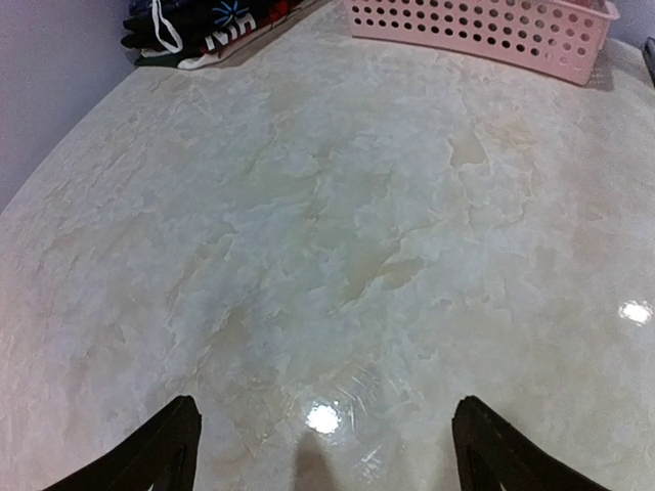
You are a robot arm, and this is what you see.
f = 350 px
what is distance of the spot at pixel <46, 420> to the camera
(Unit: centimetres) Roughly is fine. 18 cm
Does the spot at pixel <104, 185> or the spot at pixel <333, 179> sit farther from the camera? the spot at pixel <104, 185>
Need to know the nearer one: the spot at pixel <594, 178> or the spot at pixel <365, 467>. the spot at pixel <365, 467>
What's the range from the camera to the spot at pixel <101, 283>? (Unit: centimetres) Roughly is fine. 23 cm
